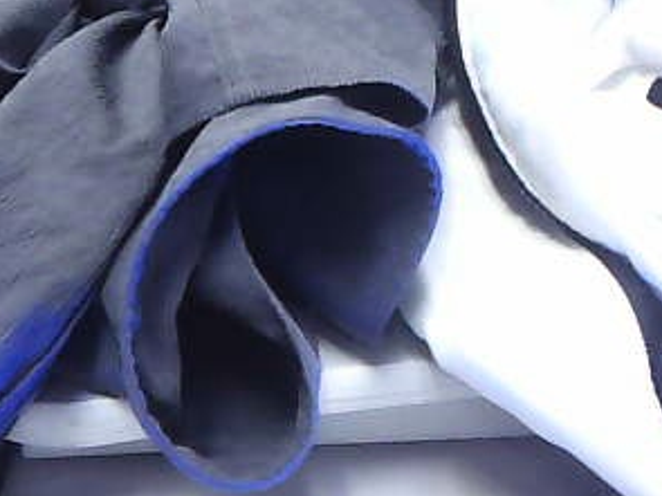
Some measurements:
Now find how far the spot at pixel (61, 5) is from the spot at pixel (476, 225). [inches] 7.5 in
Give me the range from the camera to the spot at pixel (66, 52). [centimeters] 33.0 cm
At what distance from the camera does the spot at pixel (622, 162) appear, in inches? 10.8 in
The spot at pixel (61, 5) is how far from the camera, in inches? 15.5 in
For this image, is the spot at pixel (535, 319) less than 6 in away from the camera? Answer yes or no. no
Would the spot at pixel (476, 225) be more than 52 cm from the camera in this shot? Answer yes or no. no
